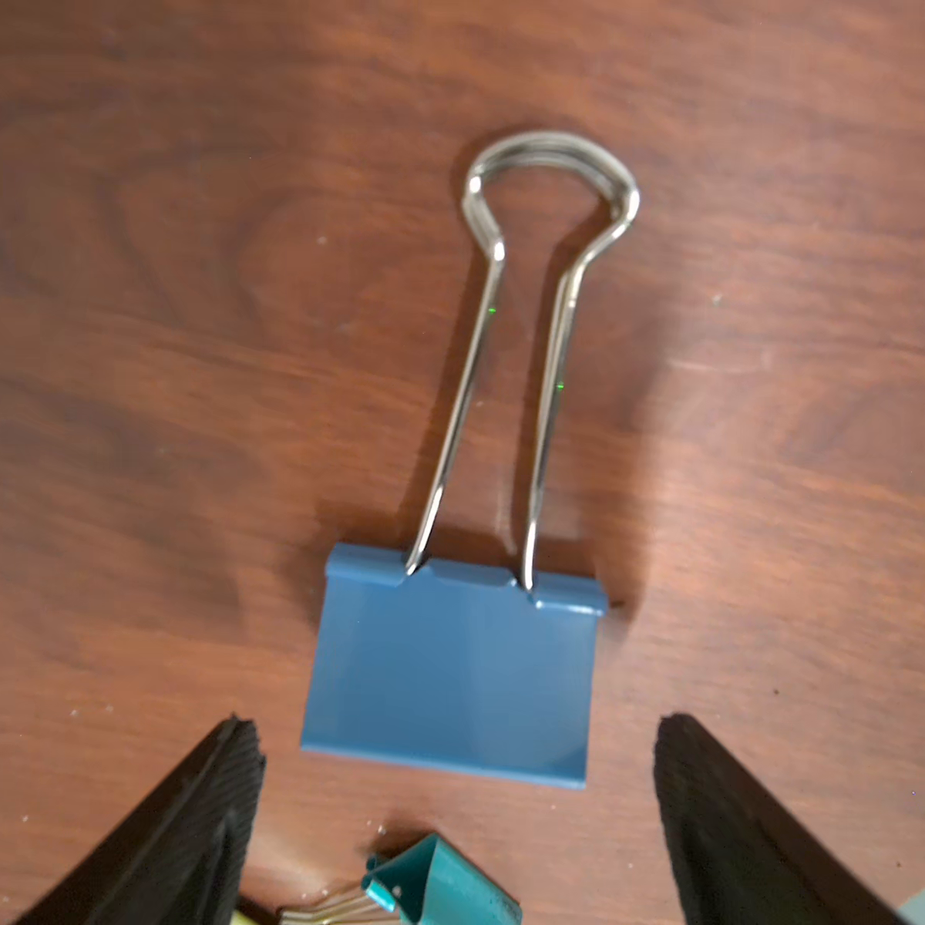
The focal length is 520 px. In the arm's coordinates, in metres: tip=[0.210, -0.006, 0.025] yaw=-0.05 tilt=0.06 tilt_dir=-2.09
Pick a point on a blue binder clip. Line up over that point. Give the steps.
Blue binder clip: pixel (455, 650)
Going straight down, the gripper lands at: (465, 751)
Gap right in the image ~ -0.002 m
Gap up in the image ~ 0.018 m
Image right, in the arm's axes = (cos(yaw), sin(yaw)) = (cos(-0.05), sin(-0.05)) = (0.999, -0.050)
Image up, in the arm's axes = (-sin(yaw), cos(yaw)) = (0.050, 0.999)
Move = gap right * image right + gap up * image up = -0.002 * (0.999, -0.050) + 0.018 * (0.050, 0.999) = (-0.001, 0.018) m
Goal = tip + move = (0.210, -0.006) + (-0.001, 0.018) = (0.209, 0.012) m
Length of the move = sqrt((-0.001)**2 + 0.018**2) = 0.018 m
Lined up before the move (within 0.02 m)? 0.018 < 0.02, so yes
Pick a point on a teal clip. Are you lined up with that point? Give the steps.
Teal clip: pixel (425, 884)
Going straight down, the gripper lands at: (465, 751)
Gap right in the image ~ -0.011 m
Gap up in the image ~ -0.079 m
Image right, in the arm's axes = (cos(yaw), sin(yaw)) = (cos(-0.05), sin(-0.05)) = (0.999, -0.050)
Image up, in the arm's axes = (-sin(yaw), cos(yaw)) = (0.050, 0.999)
Move = gap right * image right + gap up * image up = -0.011 * (0.999, -0.050) + (-0.079) * (0.050, 0.999) = (-0.015, -0.078) m
Goal = tip + move = (0.210, -0.006) + (-0.015, -0.078) = (0.195, -0.084) m
Length of the move = sqrt((-0.015)**2 + (-0.078)**2) = 0.079 m
Lined up (within 0.02 m)? 0.079 >= 0.02, so no
